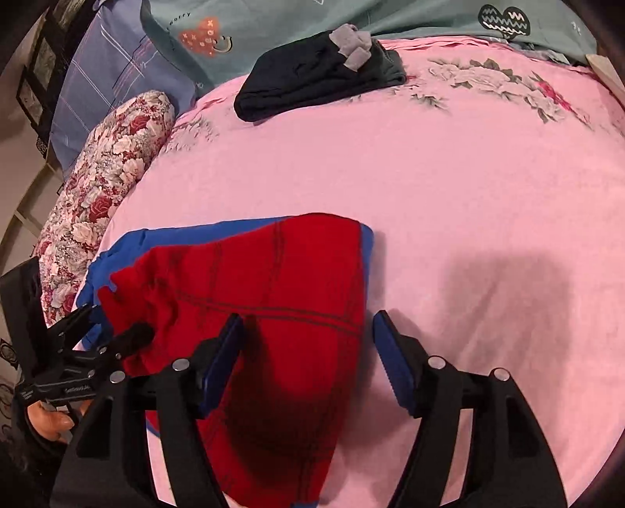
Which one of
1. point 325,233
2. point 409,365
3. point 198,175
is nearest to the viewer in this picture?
point 409,365

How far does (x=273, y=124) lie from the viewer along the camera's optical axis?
308 mm

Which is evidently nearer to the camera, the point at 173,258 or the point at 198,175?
the point at 173,258

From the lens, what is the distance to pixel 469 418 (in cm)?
7.4

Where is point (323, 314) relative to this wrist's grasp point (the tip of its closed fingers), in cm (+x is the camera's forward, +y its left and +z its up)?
(-2.0, -0.5, 0.9)

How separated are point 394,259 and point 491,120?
19.9cm

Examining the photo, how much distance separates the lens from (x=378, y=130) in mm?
213

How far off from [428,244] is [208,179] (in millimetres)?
291

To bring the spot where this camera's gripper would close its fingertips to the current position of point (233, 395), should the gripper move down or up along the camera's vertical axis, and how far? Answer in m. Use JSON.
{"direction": "down", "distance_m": 0.034}

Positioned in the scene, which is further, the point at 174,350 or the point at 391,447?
the point at 174,350

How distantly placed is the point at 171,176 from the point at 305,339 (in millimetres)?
431

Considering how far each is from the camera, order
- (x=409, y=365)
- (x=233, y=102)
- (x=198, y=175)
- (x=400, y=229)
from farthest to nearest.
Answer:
(x=233, y=102), (x=198, y=175), (x=400, y=229), (x=409, y=365)

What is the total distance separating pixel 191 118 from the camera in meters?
0.554

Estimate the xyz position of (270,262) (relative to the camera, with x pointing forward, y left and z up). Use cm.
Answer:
(13.2, 2.2, -0.4)

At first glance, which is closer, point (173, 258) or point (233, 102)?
point (173, 258)

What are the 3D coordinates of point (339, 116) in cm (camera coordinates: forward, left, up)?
(25.3, -3.6, 16.6)

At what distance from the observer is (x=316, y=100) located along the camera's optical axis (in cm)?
28.4

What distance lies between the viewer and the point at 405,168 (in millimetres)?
175

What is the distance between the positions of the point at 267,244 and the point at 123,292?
140mm

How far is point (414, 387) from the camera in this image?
0.211 ft

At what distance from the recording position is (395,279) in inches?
5.15

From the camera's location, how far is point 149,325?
153 mm

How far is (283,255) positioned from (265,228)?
0.076ft

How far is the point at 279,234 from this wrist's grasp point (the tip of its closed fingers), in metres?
0.052

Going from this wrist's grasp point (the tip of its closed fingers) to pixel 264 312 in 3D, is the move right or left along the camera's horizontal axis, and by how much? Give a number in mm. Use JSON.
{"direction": "left", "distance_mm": 24}

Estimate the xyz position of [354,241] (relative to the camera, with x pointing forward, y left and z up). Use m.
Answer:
(0.123, -0.023, 0.007)

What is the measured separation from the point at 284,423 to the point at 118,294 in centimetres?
17.1
